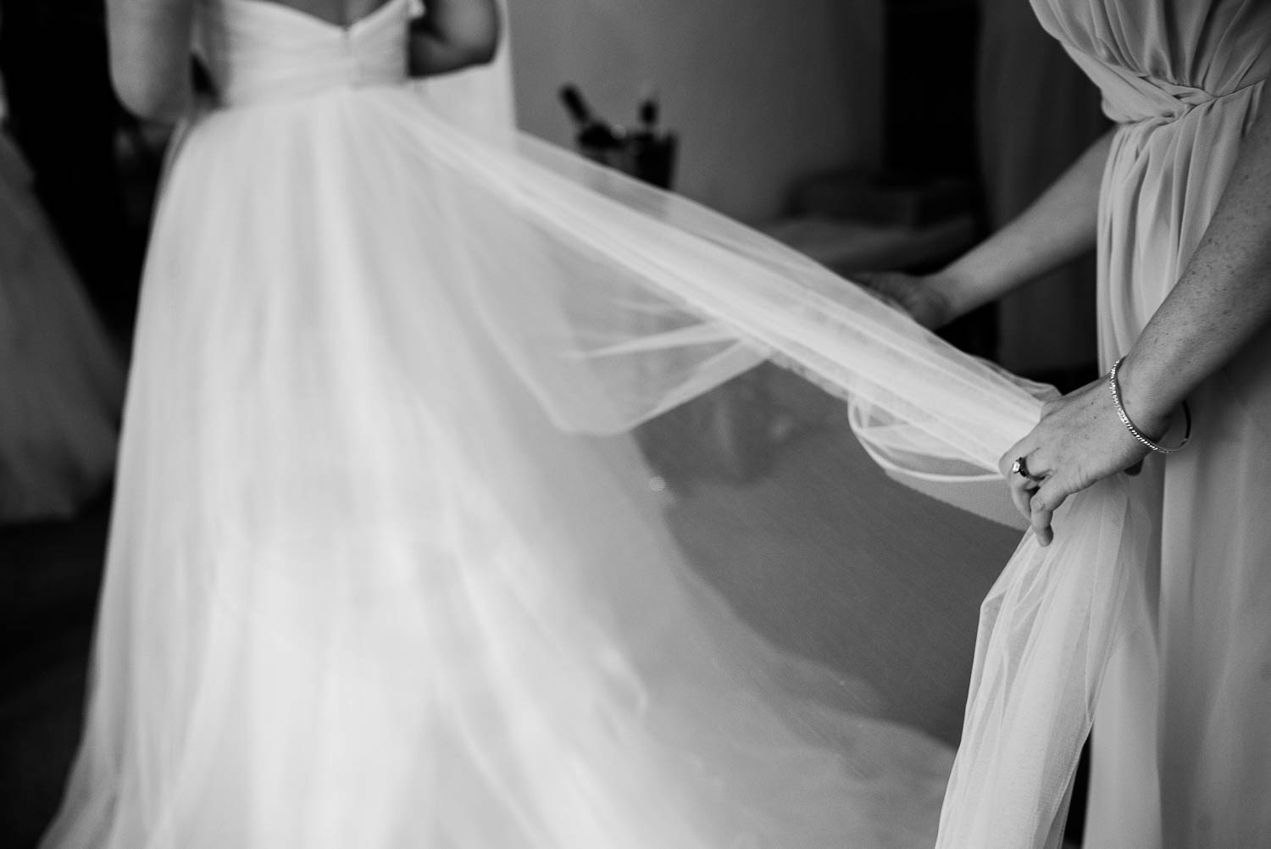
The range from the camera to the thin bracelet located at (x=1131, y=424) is 1.04m.
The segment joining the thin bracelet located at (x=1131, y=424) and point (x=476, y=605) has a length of 0.54m.
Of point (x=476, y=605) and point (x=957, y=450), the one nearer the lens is point (x=957, y=450).
